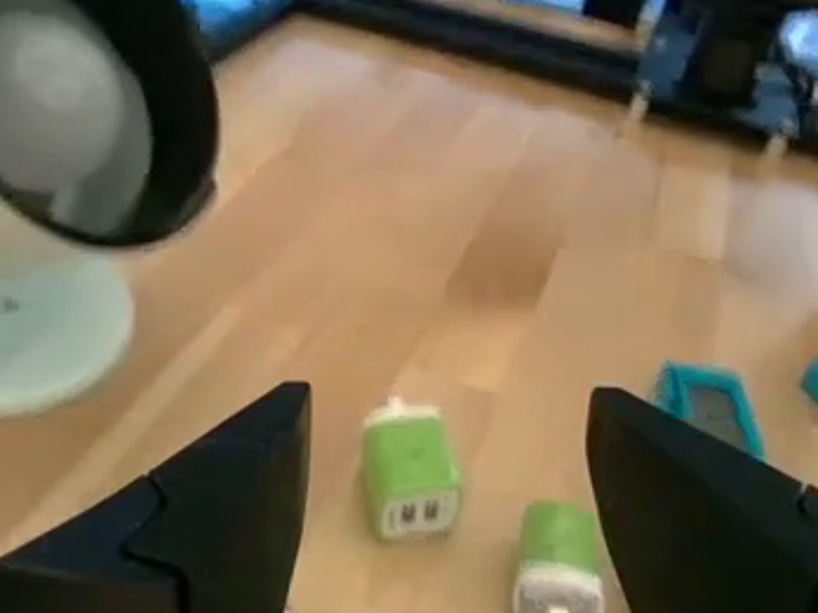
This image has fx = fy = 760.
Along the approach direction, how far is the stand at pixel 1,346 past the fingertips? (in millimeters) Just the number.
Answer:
197
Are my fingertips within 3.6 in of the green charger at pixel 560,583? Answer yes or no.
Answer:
no
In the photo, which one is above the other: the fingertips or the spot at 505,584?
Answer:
the fingertips
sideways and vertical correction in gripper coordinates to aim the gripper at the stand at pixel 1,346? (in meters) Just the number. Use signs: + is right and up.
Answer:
[-0.170, -0.079]
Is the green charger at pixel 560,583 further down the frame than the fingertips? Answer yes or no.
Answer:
yes
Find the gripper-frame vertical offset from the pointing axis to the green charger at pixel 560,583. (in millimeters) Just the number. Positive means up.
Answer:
-122
